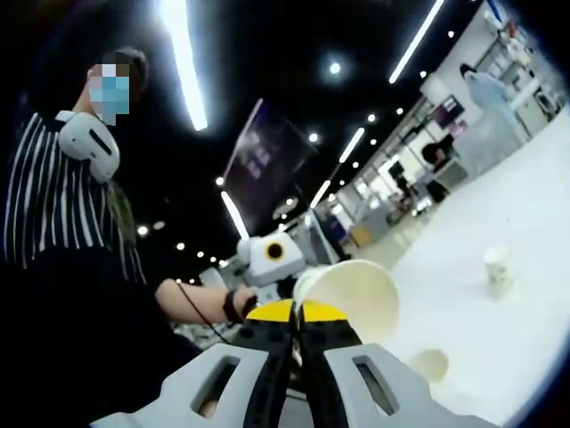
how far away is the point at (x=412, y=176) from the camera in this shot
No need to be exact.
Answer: 4.50 metres
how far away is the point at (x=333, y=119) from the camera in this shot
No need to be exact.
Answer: 3.45 metres
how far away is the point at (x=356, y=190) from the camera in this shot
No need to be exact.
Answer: 5.56 metres
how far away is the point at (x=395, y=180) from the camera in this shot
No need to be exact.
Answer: 4.43 metres
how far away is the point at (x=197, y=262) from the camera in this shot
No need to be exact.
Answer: 5.29 metres
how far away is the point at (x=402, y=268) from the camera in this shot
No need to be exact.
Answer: 0.63 metres
